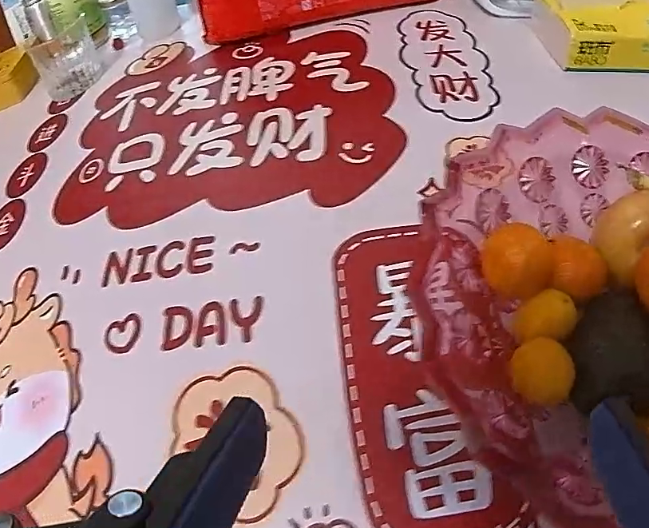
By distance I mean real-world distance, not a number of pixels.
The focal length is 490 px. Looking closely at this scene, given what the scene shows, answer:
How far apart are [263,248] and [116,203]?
0.492ft

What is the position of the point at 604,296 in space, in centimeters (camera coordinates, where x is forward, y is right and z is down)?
(22.8, 14.7, 1.7)

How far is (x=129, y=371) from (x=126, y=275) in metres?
0.077

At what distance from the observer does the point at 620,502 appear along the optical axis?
0.260ft

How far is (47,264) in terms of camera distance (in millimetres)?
361

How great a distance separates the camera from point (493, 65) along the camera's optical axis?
0.431 meters

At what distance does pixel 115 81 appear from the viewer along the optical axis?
1.697 ft

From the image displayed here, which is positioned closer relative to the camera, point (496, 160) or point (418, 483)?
point (418, 483)

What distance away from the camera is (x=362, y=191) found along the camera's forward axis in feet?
1.153

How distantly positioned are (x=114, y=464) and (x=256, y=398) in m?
0.100

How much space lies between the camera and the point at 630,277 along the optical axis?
0.231 m

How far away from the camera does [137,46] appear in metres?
0.563

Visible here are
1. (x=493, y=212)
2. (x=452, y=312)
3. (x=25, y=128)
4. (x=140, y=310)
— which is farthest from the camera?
(x=25, y=128)

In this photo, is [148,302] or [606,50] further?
[606,50]

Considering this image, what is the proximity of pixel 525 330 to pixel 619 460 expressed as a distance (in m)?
0.152

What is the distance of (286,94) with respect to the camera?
43.7cm

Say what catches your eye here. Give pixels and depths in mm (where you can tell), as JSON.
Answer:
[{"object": "tray", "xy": [582, 133], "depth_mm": 276}, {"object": "glass", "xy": [66, 68]}, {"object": "yellow tissue box", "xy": [607, 30], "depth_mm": 374}, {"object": "apple", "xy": [641, 229], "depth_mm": 227}]

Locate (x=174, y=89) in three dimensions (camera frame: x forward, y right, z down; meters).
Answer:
(0.478, -0.163, -0.180)
